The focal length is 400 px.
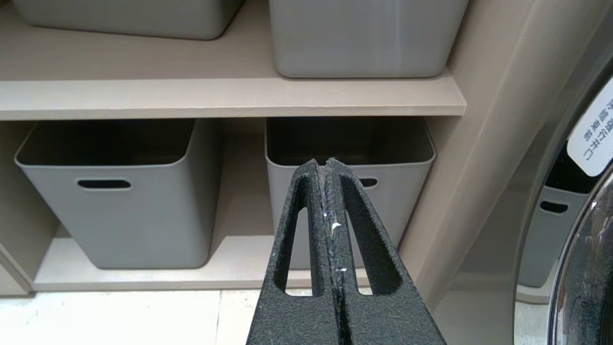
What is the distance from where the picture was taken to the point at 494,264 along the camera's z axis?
18.65 inches

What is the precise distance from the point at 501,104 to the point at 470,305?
0.862ft

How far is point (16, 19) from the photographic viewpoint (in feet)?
2.135

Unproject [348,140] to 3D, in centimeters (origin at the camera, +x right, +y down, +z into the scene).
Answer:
(9.1, -7.2, 90.7)

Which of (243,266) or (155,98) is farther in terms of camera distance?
(243,266)

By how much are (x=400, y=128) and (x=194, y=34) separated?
39.5cm

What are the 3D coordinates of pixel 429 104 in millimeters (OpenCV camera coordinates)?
(156, -87, 526)

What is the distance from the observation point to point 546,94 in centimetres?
44.5

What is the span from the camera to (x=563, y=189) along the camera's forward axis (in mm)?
343

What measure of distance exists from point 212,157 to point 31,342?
0.483 m

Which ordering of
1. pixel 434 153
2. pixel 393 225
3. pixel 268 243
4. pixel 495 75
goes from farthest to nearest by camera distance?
pixel 268 243 → pixel 393 225 → pixel 434 153 → pixel 495 75

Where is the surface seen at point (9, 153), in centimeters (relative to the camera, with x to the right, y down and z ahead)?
(-53.1, -3.3, 68.5)

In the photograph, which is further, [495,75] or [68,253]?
[68,253]

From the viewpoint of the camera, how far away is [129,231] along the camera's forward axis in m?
0.687

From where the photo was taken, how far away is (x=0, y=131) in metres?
0.658

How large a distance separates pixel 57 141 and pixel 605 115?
0.735 meters

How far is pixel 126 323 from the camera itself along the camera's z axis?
2.446 feet

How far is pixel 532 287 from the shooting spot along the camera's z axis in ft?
1.256

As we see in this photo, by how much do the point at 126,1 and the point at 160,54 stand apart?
90 millimetres

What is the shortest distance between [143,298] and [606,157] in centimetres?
78.2

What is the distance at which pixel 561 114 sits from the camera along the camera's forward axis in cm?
37.1

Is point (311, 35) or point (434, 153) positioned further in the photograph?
point (434, 153)

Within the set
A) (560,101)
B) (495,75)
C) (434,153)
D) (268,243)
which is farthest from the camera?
(268,243)
